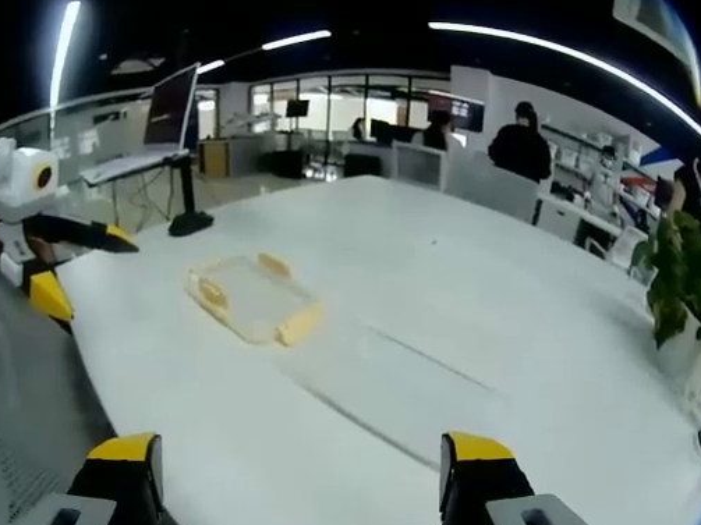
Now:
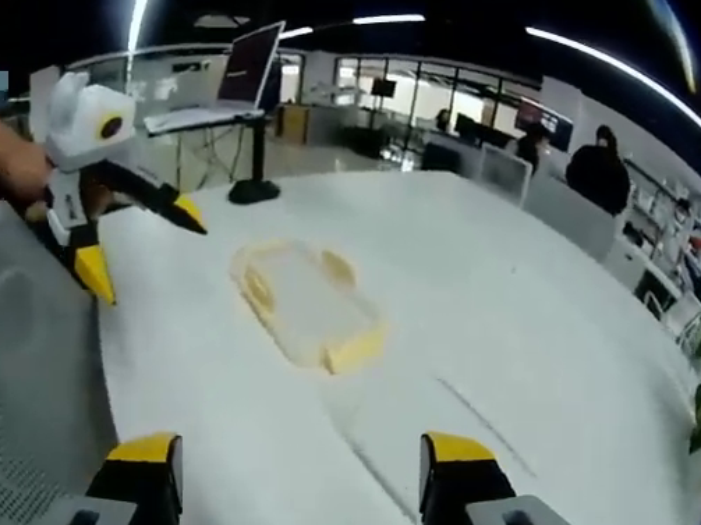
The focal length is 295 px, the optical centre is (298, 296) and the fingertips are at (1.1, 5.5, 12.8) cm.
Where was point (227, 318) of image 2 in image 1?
[186, 322]
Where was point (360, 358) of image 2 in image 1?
[308, 331]
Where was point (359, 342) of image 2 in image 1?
[305, 319]
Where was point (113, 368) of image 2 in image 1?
[96, 375]
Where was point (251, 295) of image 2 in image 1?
[206, 302]
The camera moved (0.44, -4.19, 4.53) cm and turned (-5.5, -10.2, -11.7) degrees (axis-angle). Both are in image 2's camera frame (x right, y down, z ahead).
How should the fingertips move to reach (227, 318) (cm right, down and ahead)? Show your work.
In image 1: (186, 322)
Lens distortion: small
Without the rotation = (186, 322) rotated by (5.5, 10.2, 11.7) degrees = (243, 276)
Disparity in y = 276 - 318 = -42 px
Pixels from centre = 276 - 296 = -20 px
Depth = (focal length × move down - pixels from centre × move ahead) / disparity = (295 × (-4.19) - (-20) × 4.53) / (-42) = (-1236.05 - (-90.6)) / (-42) = -1145.45 / (-42) = 27.3 cm
Right of the camera = (x - centre x) × depth / focal length = (227 - 298) × 27.3 / 295 = -6.6 cm
Down from the camera = (y - centre y) × depth / focal length = (318 - 296) × 27.3 / 295 = 2.0 cm
Offset = (right, down, depth) - fingertips = (-6.6, 2.0, 27.3) - (1.1, 5.5, 12.8) = (-7.7, -3.5, 14.5) cm
Between the fingers? no
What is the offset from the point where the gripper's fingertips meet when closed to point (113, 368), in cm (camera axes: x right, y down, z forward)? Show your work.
In image 1: (96, 375)
Lens distortion: significant, but it mostly cancels in the depth
Without the rotation = (96, 375) rotated by (5.5, 10.2, 11.7) degrees = (160, 307)
Disparity in y = 307 - 368 = -61 px
Pixels from centre = 307 - 296 = 11 px
Depth = (focal length × move down - pixels from centre × move ahead) / disparity = (295 × (-4.19) - 11 × 4.53) / (-61) = (-1236.05 - 49.83) / (-61) = -1285.88 / (-61) = 21.1 cm
Right of the camera ≈ -15.8 cm
Down from the camera ≈ 6.1 cm
Offset = (right, down, depth) - fingertips = (-15.8, 6.1, 21.1) - (1.1, 5.5, 12.8) = (-16.9, 0.6, 8.3) cm
Between the fingers? no
